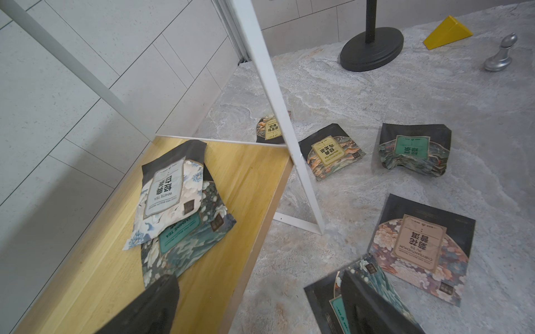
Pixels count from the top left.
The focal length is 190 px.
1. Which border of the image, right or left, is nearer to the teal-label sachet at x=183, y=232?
left
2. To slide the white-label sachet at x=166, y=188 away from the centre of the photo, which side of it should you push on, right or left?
right
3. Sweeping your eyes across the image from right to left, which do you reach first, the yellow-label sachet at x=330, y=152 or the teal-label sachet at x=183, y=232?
the yellow-label sachet
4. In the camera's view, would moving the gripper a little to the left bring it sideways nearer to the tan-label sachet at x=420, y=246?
no
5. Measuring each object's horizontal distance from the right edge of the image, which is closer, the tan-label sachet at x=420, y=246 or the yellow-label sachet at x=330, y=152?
the tan-label sachet
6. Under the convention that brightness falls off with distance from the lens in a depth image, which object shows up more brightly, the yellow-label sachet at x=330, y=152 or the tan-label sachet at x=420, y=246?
the tan-label sachet
